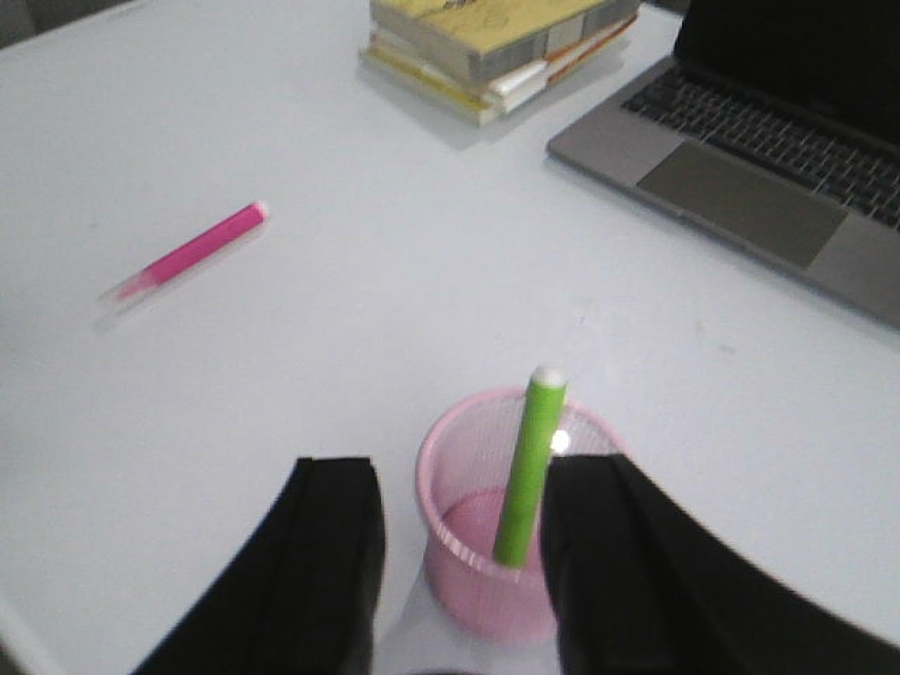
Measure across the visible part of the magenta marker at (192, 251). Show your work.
Actual span: about 12.3 cm
Opposite edges: (110, 304), (263, 207)
Span in pixels = sqrt((263 - 110)^2 + (304 - 207)^2) = 181 px
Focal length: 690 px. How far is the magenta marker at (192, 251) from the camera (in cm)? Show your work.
Distance from the camera = focal length * actual span / span in pixels = 690 * 12.3 / 181 = 46.9 cm
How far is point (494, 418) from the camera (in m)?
0.31
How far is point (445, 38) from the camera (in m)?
0.57
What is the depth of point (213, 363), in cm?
43.2
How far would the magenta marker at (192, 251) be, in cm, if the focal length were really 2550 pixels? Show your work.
Distance from the camera = focal length * actual span / span in pixels = 2550 * 12.3 / 181 = 173.3 cm
